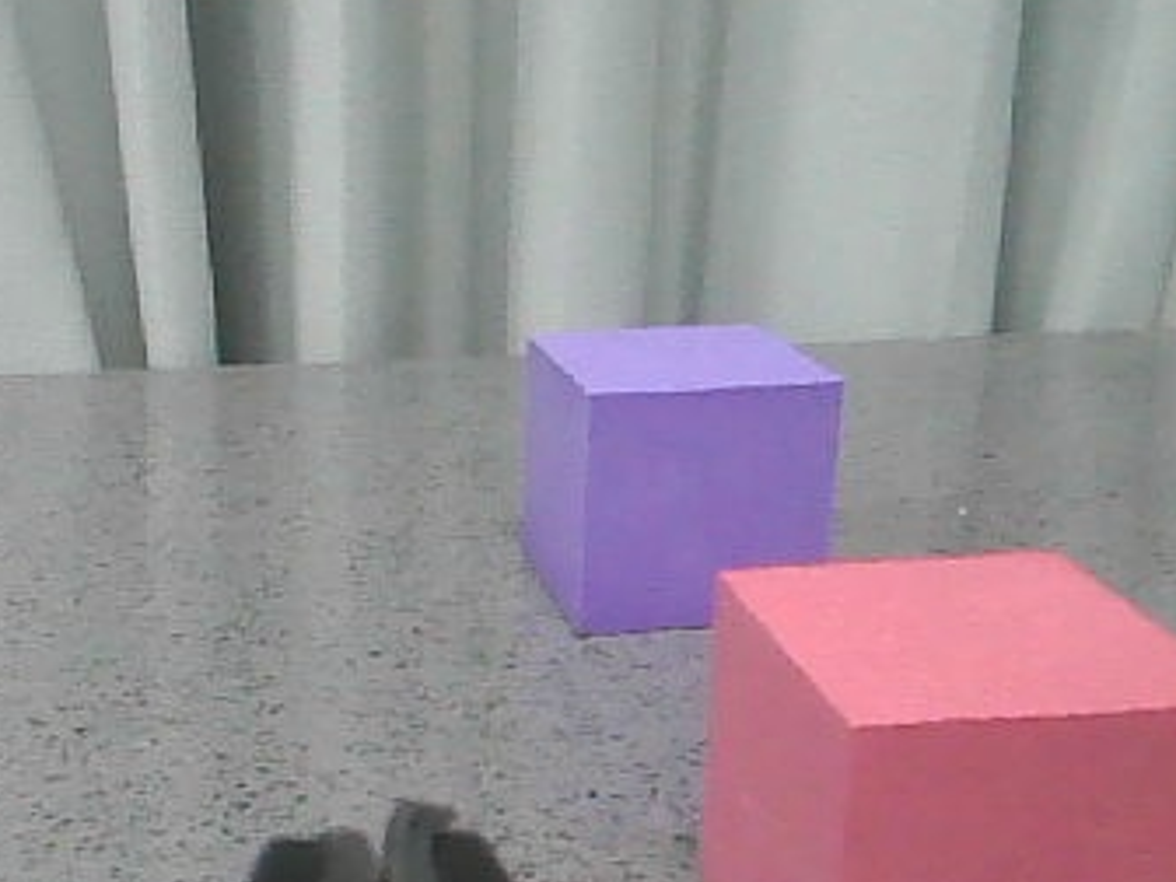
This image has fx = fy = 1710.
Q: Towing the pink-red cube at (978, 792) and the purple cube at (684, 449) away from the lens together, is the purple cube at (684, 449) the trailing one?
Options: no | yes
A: no
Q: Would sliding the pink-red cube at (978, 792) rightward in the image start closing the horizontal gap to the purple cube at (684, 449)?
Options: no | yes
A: no
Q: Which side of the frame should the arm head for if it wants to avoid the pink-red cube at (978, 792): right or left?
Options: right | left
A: left
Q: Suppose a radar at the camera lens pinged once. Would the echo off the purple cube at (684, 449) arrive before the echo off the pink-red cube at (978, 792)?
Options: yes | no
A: no
